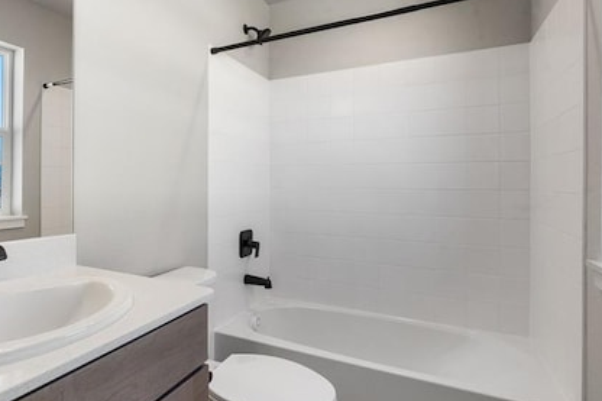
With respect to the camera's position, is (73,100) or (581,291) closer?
(73,100)

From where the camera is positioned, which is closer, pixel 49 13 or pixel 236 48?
pixel 49 13

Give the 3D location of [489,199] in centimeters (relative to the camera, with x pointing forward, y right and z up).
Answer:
(211, 97, 1)

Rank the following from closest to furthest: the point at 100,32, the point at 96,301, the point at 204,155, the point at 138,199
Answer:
the point at 96,301, the point at 100,32, the point at 138,199, the point at 204,155

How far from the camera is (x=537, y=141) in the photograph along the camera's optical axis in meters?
1.91

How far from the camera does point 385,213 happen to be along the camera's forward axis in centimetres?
227

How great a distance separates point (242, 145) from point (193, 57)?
2.02 ft

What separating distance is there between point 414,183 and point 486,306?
0.75m

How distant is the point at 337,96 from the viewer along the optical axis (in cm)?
236

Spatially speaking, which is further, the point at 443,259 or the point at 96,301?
the point at 443,259

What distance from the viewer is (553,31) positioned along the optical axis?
1690mm

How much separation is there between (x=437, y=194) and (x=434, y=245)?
0.29 m

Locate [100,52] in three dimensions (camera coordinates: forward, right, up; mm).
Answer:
(1196, -740, 545)

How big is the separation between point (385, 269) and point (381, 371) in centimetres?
73

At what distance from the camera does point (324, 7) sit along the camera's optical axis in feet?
7.80

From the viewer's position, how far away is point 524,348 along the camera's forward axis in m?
2.00

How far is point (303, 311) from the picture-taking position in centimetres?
234

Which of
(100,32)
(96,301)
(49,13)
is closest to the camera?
(96,301)

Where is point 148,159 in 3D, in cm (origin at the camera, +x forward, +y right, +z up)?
(146, -67, 18)

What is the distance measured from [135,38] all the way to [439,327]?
2.13m

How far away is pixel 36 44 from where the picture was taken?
0.97 m

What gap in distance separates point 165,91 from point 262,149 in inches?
37.4

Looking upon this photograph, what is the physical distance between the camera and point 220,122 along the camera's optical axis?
1.96m
